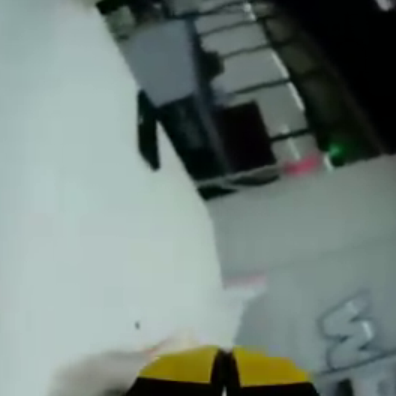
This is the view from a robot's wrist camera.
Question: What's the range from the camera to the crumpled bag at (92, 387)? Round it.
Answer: 25 cm

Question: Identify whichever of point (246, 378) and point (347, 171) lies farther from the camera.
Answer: Point (347, 171)

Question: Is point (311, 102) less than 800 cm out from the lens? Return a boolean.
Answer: True

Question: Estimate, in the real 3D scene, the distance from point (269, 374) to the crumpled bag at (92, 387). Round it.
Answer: 24 cm

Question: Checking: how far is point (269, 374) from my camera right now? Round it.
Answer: 8 cm

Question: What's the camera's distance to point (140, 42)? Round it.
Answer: 224 cm

